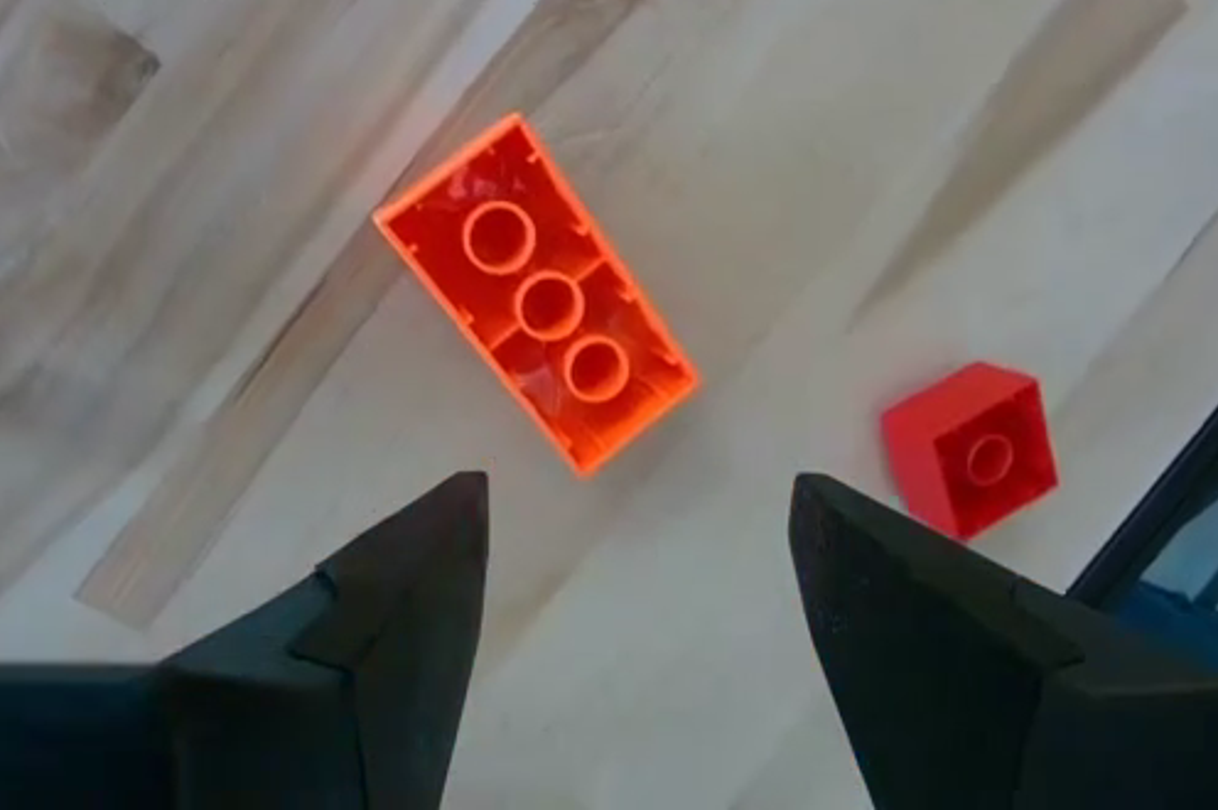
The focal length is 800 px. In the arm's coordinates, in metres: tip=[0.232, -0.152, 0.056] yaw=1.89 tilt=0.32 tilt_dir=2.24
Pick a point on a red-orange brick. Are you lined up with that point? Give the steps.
Red-orange brick: at (539, 293)
Going straight down, the gripper lands at: (555, 413)
Error right in the image ≈ -0.003 m
Error up in the image ≈ 0.024 m
Image right, in the arm's axes = (cos(yaw), sin(yaw)) = (cos(1.89), sin(1.89)) = (-0.314, 0.949)
Image up, in the arm's axes = (-sin(yaw), cos(yaw)) = (-0.949, -0.314)
Move = error right × image right + error up × image up = -0.003 × (-0.314, 0.949) + 0.024 × (-0.949, -0.314) = (-0.022, -0.010) m
Goal = tip + move = (0.232, -0.152) + (-0.022, -0.010) = (0.210, -0.162) m
Distance to move = √((-0.022)² + (-0.010)²) = 0.024 m
Lined up (within 0.02 m)? 0.024 ≥ 0.02, so no
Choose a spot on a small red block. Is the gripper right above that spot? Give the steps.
Small red block: at (973, 447)
Going straight down, the gripper lands at: (555, 413)
Error right in the image ≈ 0.102 m
Error up in the image ≈ -0.018 m
Image right, in the arm's axes = (cos(yaw), sin(yaw)) = (cos(1.89), sin(1.89)) = (-0.314, 0.949)
Image up, in the arm's axes = (-sin(yaw), cos(yaw)) = (-0.949, -0.314)
Move = error right × image right + error up × image up = 0.102 × (-0.314, 0.949) + (-0.018) × (-0.949, -0.314) = (-0.015, 0.102) m
Goal = tip + move = (0.232, -0.152) + (-0.015, 0.102) = (0.217, -0.050) m
Distance to move = √((-0.015)² + 0.102²) = 0.103 m
Lined up (within 0.02 m)? 0.103 ≥ 0.02, so no
